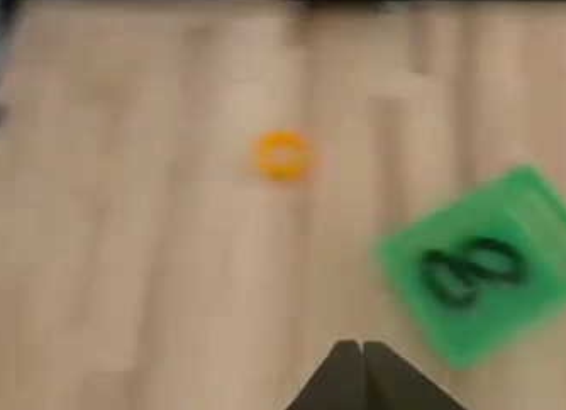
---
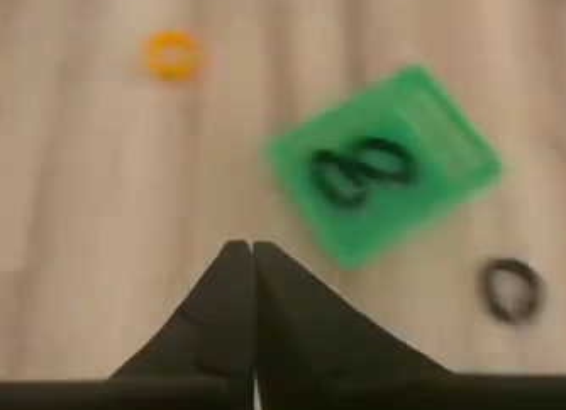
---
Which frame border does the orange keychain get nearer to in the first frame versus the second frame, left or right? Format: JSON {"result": "right"}
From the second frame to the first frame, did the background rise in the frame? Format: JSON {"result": "no"}
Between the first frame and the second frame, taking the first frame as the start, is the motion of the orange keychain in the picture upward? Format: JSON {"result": "yes"}
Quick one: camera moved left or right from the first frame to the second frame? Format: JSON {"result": "right"}
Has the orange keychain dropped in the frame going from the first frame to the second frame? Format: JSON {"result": "no"}
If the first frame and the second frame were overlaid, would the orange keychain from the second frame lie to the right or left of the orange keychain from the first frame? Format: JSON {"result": "left"}
